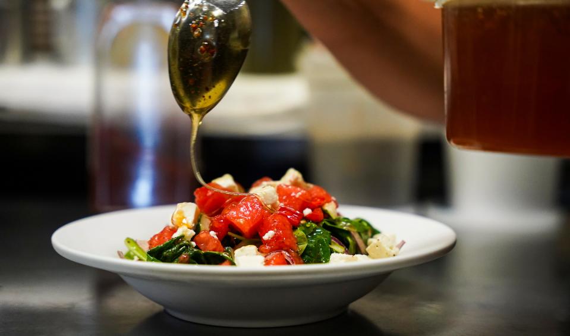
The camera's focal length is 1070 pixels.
Distance of the white cheese cube at (382, 246) from camera < 100cm? -> Yes
Distance of the salad at (263, 228) from camera < 27cm? -> No
Distance of the green leaf at (191, 251) from camera < 110cm? -> Yes
Distance of the point at (539, 52) from camera < 31cm? -> No
Distance of the white bowl at (248, 283) from camera < 130cm? -> Yes
